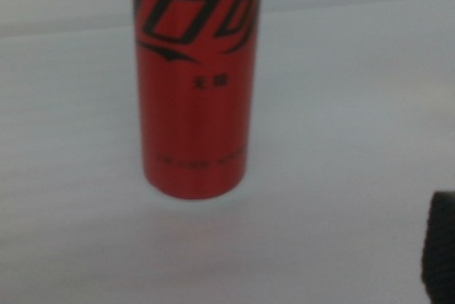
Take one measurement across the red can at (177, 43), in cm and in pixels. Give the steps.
Real size ≈ 5.1 cm
Edge pixels: (135, 43), (255, 43)
Size in the image = 255 - 135 = 120 px
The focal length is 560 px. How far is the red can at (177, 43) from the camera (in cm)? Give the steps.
Distance = focal length · real size / size in the image = 560 · 5.1 / 120 = 23.8 cm
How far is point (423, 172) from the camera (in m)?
0.312
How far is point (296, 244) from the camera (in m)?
0.272
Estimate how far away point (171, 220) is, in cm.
28.7
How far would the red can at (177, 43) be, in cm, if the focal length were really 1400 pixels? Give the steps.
Distance = focal length · real size / size in the image = 1400 · 5.1 / 120 = 59.5 cm
